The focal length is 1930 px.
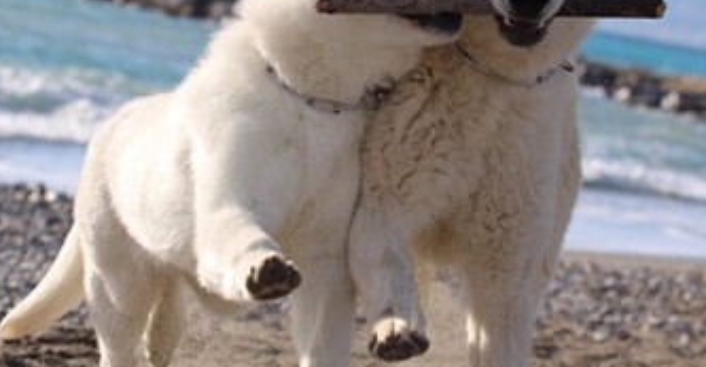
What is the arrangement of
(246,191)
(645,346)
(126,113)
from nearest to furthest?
(246,191)
(126,113)
(645,346)

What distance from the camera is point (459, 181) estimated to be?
574cm

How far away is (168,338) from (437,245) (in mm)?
1566

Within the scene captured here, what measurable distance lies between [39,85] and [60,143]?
3.57m

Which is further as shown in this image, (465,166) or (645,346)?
(645,346)

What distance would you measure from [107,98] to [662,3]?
16.8 meters

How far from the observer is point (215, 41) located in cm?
611

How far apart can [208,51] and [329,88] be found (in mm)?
501

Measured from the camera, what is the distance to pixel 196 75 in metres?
5.98

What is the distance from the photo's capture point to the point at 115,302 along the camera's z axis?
6.82m

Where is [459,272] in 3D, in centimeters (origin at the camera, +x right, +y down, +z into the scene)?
(33, 28, 600)

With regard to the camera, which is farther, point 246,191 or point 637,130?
point 637,130

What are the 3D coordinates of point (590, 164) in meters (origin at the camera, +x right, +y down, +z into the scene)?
(2.77, -0.22, 22.50)

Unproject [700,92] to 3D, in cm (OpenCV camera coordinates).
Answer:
(793, -208, 4387)

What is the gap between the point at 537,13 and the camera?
542 cm

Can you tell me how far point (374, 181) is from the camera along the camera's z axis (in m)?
5.67

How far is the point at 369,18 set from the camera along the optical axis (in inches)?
222

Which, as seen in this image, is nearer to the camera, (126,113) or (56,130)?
(126,113)

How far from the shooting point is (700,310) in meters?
12.5

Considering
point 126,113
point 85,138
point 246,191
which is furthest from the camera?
point 85,138

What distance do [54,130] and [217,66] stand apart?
13.7 metres

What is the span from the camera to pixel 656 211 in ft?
63.9

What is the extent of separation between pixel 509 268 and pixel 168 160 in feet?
3.62
